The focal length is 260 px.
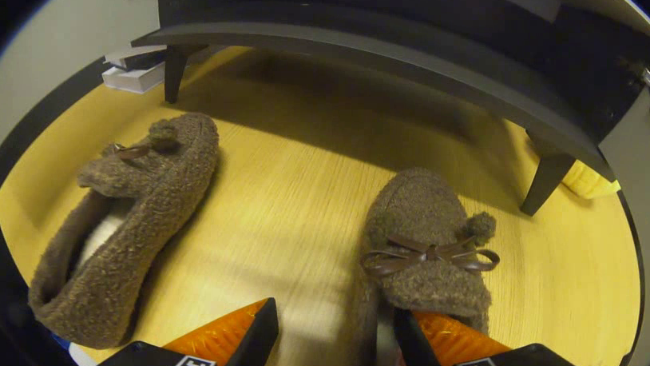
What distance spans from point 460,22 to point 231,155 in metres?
0.397

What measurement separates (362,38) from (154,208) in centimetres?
20.0

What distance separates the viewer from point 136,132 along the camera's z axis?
23.3cm

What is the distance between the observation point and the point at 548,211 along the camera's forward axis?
232 millimetres

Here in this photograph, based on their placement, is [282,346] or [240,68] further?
[240,68]

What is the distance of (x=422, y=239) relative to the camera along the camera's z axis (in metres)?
0.126

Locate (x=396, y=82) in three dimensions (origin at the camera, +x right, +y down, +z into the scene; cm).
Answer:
(11.7, -19.3, 38.7)

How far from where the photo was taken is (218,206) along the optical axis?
190 mm

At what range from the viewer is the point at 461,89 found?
5.61 inches

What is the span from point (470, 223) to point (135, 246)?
0.191 meters

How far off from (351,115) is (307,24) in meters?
0.135

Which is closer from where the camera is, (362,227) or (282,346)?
(282,346)

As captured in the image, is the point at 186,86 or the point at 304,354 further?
the point at 186,86

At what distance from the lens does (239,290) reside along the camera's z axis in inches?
5.86

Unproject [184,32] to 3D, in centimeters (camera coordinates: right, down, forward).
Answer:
(-13.6, -16.5, 17.4)

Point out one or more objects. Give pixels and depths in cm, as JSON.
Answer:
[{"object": "cabinet leg", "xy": [546, 181], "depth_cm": 19.1}, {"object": "open shoe cabinet", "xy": [346, 40], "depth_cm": 16.2}]

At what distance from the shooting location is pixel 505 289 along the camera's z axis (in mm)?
164

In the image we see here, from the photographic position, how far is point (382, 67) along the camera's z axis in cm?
15.4
